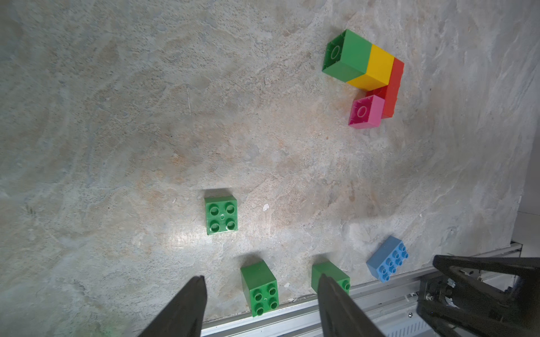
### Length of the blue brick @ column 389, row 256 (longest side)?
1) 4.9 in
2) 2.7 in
2

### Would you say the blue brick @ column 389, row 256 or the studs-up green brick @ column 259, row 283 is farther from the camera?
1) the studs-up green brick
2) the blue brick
2

